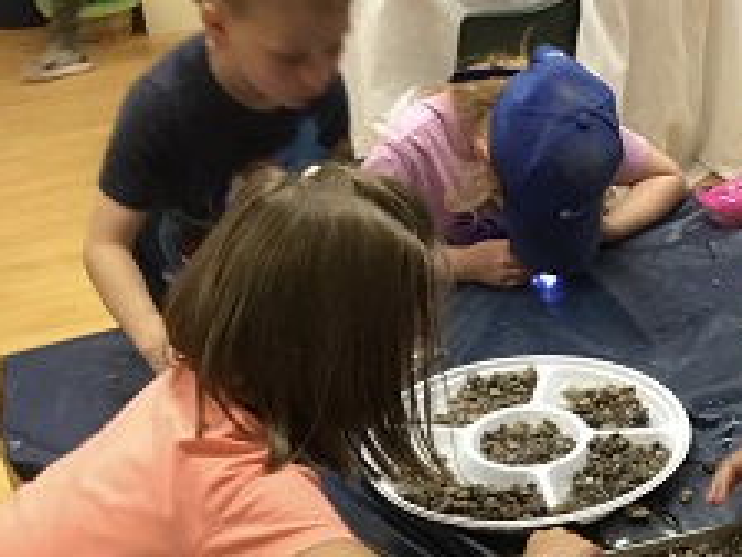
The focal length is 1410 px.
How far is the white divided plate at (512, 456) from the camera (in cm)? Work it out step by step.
Edges: (371, 480), (670, 480)
Physical span ≈ 32.7 cm
Span in the image = 670 - 371 = 299 px
Depth = focal length × physical span / span in the image = 1410 × 32.7 / 299 = 154.2 cm
